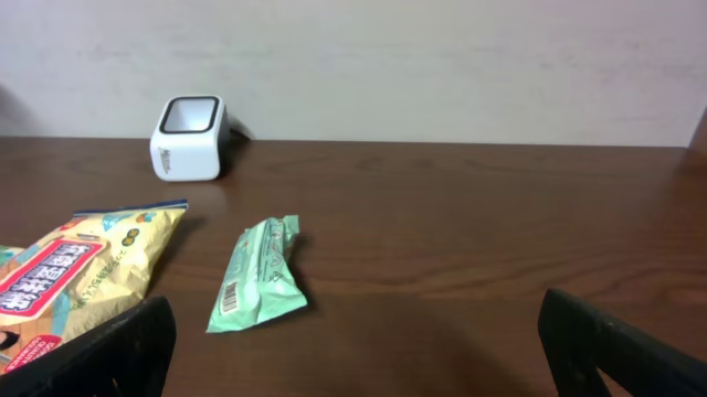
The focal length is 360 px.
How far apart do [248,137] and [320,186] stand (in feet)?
0.710

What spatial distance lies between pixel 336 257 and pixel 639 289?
28.3 cm

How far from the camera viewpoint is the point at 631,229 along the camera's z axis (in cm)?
40.5

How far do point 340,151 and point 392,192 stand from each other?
147 millimetres

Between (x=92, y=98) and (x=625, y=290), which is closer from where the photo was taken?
(x=625, y=290)

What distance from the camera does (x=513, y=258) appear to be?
36.3 cm

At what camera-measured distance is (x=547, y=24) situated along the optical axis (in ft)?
1.693

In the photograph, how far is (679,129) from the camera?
0.590m

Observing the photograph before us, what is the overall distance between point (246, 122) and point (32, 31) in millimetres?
341

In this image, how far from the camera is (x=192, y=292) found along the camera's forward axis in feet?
1.061

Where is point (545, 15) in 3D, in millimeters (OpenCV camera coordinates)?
(280, -261, 510)

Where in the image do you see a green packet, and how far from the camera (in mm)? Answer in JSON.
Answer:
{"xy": [260, 275], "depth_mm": 287}

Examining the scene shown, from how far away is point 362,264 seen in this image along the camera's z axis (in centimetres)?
35.7

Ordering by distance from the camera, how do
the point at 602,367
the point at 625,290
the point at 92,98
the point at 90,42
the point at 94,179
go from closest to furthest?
1. the point at 602,367
2. the point at 625,290
3. the point at 94,179
4. the point at 90,42
5. the point at 92,98

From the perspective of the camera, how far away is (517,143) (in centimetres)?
61.1

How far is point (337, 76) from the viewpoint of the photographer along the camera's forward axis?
564 mm

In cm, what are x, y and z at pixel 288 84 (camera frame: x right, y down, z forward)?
(-9.8, -18.1, 57.3)

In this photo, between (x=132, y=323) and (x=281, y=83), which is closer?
(x=132, y=323)
